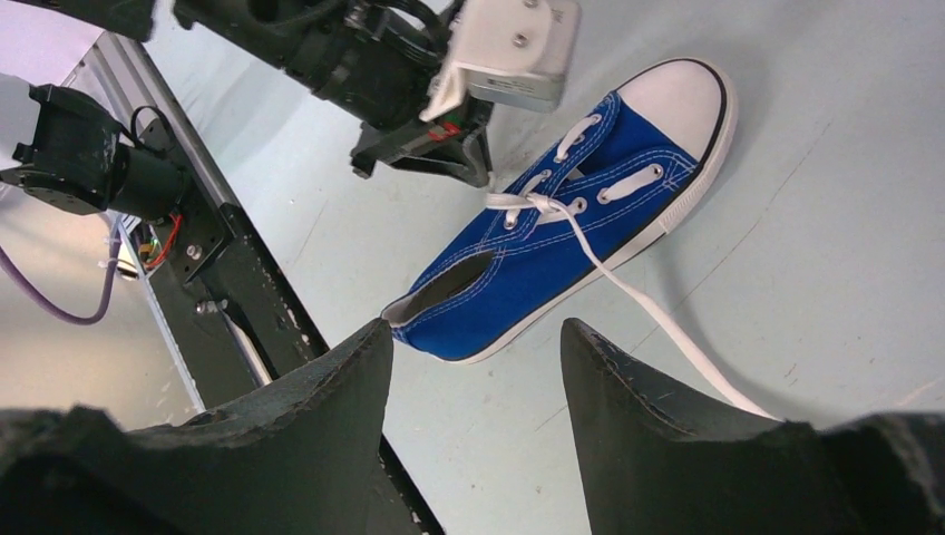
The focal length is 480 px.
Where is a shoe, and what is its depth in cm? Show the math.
Pixel: (615, 184)
Opposite edges: (417, 349), (732, 85)
Apparent size = sqrt((732 - 417)^2 + (349 - 85)^2) = 411 px
Physical size: about 24.2 cm
Depth = focal length * physical size / apparent size = 480 * 24.2 / 411 = 28.3 cm
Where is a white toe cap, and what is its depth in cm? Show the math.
Pixel: (674, 94)
Opposite edges: (648, 70), (716, 124)
Apparent size = sqrt((716 - 648)^2 + (124 - 70)^2) = 87 px
Physical size: about 5.3 cm
Depth = focal length * physical size / apparent size = 480 * 5.3 / 87 = 29.2 cm
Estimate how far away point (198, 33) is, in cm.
54.0
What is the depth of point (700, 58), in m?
0.32
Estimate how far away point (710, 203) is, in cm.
30.0
